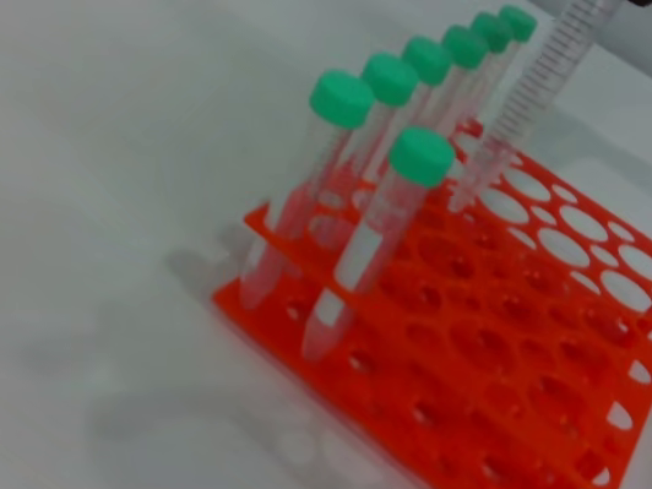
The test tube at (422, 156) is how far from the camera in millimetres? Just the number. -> 236
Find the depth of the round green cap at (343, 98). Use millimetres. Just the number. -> 245
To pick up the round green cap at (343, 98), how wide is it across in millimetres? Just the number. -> 20
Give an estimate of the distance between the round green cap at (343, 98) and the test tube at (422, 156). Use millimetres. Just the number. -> 33
